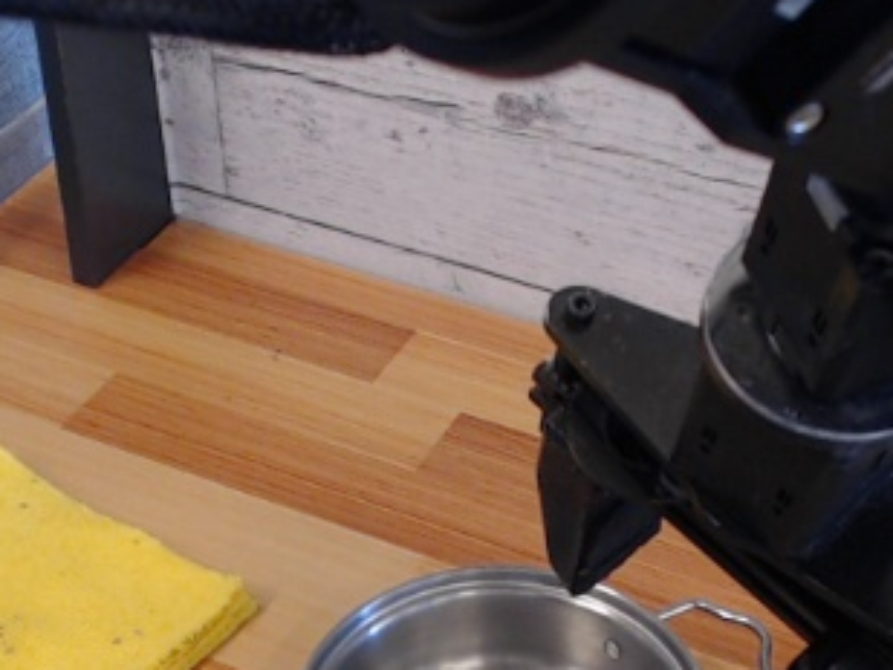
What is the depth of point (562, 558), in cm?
35.2
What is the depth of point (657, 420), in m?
0.304
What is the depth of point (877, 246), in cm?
22.5
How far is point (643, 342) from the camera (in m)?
0.312
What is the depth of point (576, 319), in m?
0.313
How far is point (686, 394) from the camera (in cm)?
30.7
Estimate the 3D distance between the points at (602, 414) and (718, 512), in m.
0.035
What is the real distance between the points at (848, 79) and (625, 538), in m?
0.188
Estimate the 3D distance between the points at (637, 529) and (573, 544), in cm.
2.4
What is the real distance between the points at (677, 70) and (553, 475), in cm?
15.6
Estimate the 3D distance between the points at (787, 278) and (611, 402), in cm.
6.5
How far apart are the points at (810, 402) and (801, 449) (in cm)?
1.6
